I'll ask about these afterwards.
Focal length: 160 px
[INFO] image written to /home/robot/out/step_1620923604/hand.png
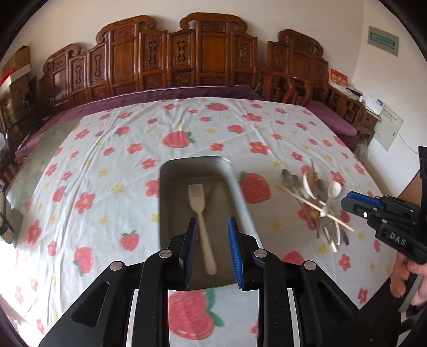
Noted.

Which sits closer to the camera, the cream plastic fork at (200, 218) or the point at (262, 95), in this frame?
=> The cream plastic fork at (200, 218) is nearer the lens.
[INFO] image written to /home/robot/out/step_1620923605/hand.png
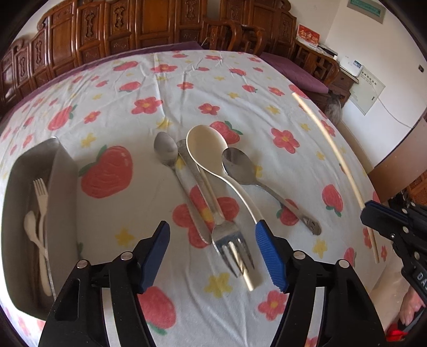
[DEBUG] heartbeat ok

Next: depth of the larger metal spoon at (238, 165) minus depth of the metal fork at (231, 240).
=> The larger metal spoon at (238, 165) sits 51mm further back.
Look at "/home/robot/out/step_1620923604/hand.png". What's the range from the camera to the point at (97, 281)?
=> About 51mm.
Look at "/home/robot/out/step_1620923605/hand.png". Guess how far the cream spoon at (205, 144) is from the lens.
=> Estimated at 188mm.
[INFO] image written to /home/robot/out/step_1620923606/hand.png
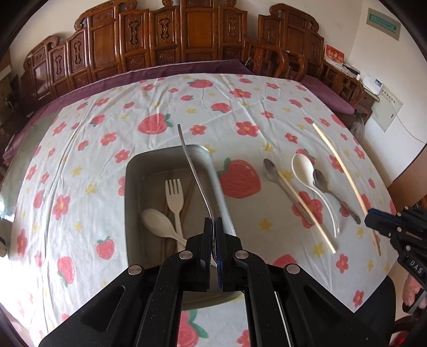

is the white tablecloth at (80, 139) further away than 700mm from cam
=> no
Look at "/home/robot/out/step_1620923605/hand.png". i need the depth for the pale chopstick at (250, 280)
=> About 137mm from the camera.
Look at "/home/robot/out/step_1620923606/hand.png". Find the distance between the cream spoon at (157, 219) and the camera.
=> About 211mm.
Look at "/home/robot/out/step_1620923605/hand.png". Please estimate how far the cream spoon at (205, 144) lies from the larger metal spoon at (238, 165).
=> Just about 45mm.
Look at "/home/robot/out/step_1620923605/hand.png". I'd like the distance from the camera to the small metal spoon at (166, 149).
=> Its depth is about 191mm.
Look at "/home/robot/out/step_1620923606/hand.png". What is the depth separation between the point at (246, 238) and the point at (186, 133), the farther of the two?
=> Approximately 108mm.
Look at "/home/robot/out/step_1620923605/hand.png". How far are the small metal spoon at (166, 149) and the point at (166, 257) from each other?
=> Looks like 123mm.
